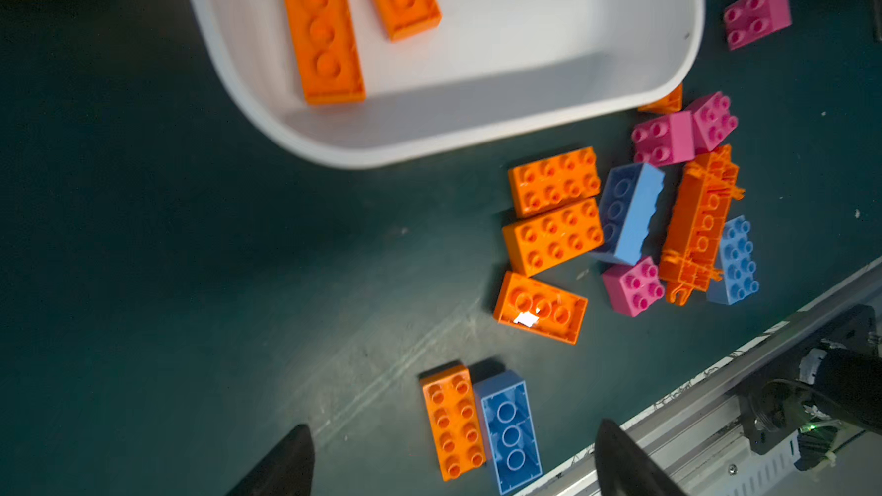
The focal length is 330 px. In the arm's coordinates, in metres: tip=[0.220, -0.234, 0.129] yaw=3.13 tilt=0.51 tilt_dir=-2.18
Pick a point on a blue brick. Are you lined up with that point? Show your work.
Blue brick: at (504, 416)
Going straight down, the gripper lands at: (393, 318)
Offset right in the image ≈ 0.069 m
Offset up in the image ≈ -0.063 m
Image right, in the arm's axes = (cos(yaw), sin(yaw)) = (cos(3.13), sin(3.13)) = (-1.000, 0.012)
Image up, in the arm's axes = (-sin(yaw), cos(yaw)) = (-0.012, -1.000)
Move = offset right × image right + offset up × image up = 0.069 × (-1.000, 0.012) + (-0.063) × (-0.012, -1.000) = (-0.068, 0.064) m
New position = tip + move = (0.220, -0.234) + (-0.068, 0.064) = (0.152, -0.170) m
Length of the move = √((-0.068)² + 0.064²) = 0.093 m
Lined up (within 0.02 m)? 0.093 ≥ 0.02, so no
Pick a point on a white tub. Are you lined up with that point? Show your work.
White tub: at (567, 37)
Going straight down, the gripper lands at: (393, 318)
Offset right in the image ≈ 0.122 m
Offset up in the image ≈ 0.174 m
Image right, in the arm's axes = (cos(yaw), sin(yaw)) = (cos(3.13), sin(3.13)) = (-1.000, 0.012)
Image up, in the arm's axes = (-sin(yaw), cos(yaw)) = (-0.012, -1.000)
Move = offset right × image right + offset up × image up = 0.122 × (-1.000, 0.012) + 0.174 × (-0.012, -1.000) = (-0.124, -0.173) m
New position = tip + move = (0.220, -0.234) + (-0.124, -0.173) = (0.096, -0.407) m
Length of the move = √((-0.124)² + (-0.173)²) = 0.213 m
Lined up (within 0.02 m)? 0.213 ≥ 0.02, so no
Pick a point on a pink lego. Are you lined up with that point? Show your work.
Pink lego: at (759, 14)
Going straight down, the gripper lands at: (393, 318)
Offset right in the image ≈ 0.281 m
Offset up in the image ≈ 0.204 m
Image right, in the arm's axes = (cos(yaw), sin(yaw)) = (cos(3.13), sin(3.13)) = (-1.000, 0.012)
Image up, in the arm's axes = (-sin(yaw), cos(yaw)) = (-0.012, -1.000)
Move = offset right × image right + offset up × image up = 0.281 × (-1.000, 0.012) + 0.204 × (-0.012, -1.000) = (-0.283, -0.201) m
New position = tip + move = (0.220, -0.234) + (-0.283, -0.201) = (-0.063, -0.435) m
Length of the move = √((-0.283)² + (-0.201)²) = 0.347 m
Lined up (within 0.02 m)? 0.347 ≥ 0.02, so no
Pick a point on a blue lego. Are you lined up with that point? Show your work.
Blue lego: at (729, 290)
Going straight down, the gripper lands at: (393, 318)
Offset right in the image ≈ 0.272 m
Offset up in the image ≈ 0.002 m
Image right, in the arm's axes = (cos(yaw), sin(yaw)) = (cos(3.13), sin(3.13)) = (-1.000, 0.012)
Image up, in the arm's axes = (-sin(yaw), cos(yaw)) = (-0.012, -1.000)
Move = offset right × image right + offset up × image up = 0.272 × (-1.000, 0.012) + 0.002 × (-0.012, -1.000) = (-0.272, 0.001) m
New position = tip + move = (0.220, -0.234) + (-0.272, 0.001) = (-0.052, -0.233) m
Length of the move = √((-0.272)² + 0.001²) = 0.272 m
Lined up (within 0.02 m)? 0.272 ≥ 0.02, so no
